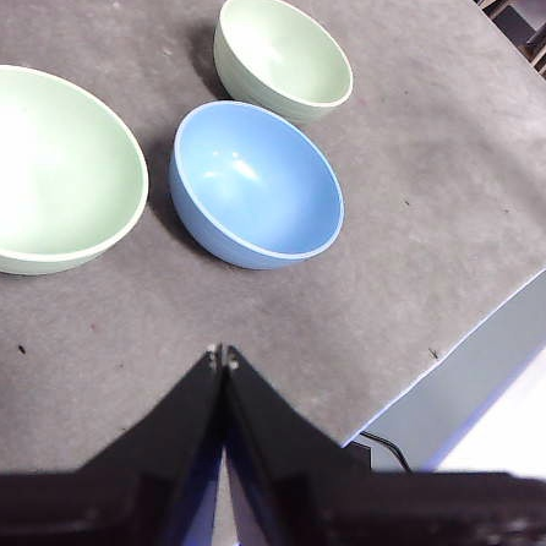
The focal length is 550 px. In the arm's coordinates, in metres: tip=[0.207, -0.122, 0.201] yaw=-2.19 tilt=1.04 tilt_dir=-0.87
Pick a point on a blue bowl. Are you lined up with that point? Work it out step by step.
Blue bowl: pixel (258, 200)
Where the gripper would land if lowered vertically: (68, 523)
Offset right in the image ≈ 0.110 m
Offset up in the image ≈ 0.242 m
Image right, in the arm's axes = (cos(yaw), sin(yaw)) = (cos(-2.19), sin(-2.19)) = (-0.580, -0.814)
Image up, in the arm's axes = (-sin(yaw), cos(yaw)) = (0.814, -0.580)
Move = offset right × image right + offset up × image up = 0.110 × (-0.580, -0.814) + 0.242 × (0.814, -0.580) = (0.133, -0.230) m
New position = tip + move = (0.207, -0.122) + (0.133, -0.230) = (0.340, -0.352) m
Length of the move = √(0.133² + (-0.230)²) = 0.266 m
Lined up (within 0.02 m)? 0.266 ≥ 0.02, so no
